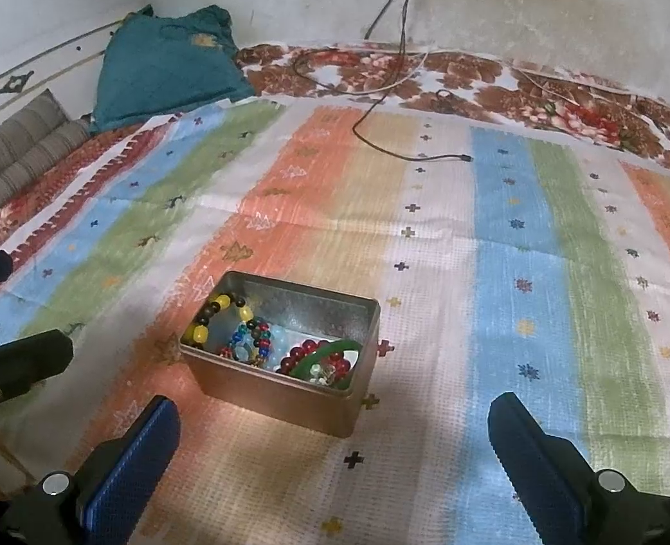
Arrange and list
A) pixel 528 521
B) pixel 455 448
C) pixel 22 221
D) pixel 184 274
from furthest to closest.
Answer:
pixel 22 221 > pixel 184 274 > pixel 455 448 > pixel 528 521

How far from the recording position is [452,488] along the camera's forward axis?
24.8cm

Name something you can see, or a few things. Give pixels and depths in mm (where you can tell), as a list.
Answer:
- striped cloth (535, 324): 364 mm
- yellow-and-black bead bracelet (217, 318)
- green bangle (332, 354)
- open metal tin (278, 398): 278 mm
- multicoloured bead bracelet (252, 341)

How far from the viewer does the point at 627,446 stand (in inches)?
9.92

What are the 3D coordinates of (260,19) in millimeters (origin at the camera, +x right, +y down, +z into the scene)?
(-231, -789, 1035)

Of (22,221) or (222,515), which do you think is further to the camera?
(22,221)

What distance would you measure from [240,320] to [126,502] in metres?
0.296

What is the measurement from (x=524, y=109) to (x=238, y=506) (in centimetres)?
92.2

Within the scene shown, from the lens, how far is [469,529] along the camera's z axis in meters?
0.222

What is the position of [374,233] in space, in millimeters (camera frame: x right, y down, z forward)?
(48, -48, 477)

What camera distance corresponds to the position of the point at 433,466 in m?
0.262

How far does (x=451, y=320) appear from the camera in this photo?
373 millimetres

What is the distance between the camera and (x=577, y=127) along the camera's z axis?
2.439 ft

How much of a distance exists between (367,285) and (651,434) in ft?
1.087

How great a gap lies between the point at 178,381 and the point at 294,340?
11.5cm

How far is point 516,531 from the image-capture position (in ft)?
0.709

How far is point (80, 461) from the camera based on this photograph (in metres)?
0.253

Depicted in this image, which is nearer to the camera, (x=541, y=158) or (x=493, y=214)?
(x=493, y=214)
